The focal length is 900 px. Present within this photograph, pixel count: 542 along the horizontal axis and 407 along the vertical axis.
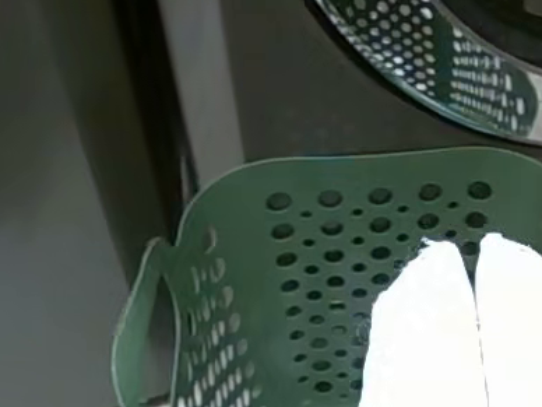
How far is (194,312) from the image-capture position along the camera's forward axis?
2.127 feet

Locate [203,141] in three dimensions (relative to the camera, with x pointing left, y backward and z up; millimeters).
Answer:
(48, -704, 45)

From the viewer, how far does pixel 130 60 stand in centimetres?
68.5

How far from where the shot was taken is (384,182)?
698 mm

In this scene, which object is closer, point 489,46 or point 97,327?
point 489,46

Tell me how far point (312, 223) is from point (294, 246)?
0.100 feet

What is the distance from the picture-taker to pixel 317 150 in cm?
69.3

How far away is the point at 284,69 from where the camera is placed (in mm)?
644

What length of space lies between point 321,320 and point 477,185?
19.2 centimetres

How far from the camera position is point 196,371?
2.052 ft

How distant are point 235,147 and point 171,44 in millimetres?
91

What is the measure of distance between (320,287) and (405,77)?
213mm

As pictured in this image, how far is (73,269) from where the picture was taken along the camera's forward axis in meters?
0.768

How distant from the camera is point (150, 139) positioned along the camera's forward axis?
0.731m

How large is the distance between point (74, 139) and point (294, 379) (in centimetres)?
29.9

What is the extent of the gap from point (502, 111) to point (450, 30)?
8.2 centimetres

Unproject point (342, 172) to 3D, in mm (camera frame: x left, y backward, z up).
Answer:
(-56, -692, 23)

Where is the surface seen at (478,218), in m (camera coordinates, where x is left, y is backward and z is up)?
(-0.168, -0.717, -0.012)

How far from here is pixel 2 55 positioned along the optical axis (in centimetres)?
64.0
